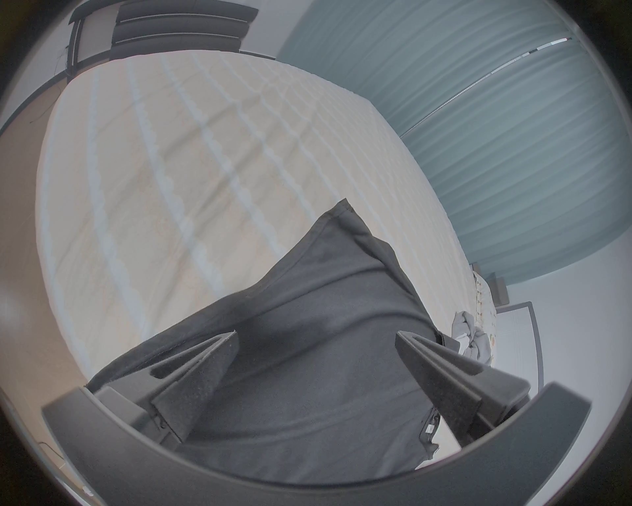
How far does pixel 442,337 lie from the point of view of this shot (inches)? 13.3 inches
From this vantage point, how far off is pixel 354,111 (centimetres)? 56.8 centimetres
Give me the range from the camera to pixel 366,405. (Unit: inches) 7.2 inches
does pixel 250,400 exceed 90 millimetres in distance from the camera Yes
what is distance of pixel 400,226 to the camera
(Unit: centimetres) 39.9 centimetres
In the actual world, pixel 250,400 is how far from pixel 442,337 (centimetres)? 44.2 centimetres
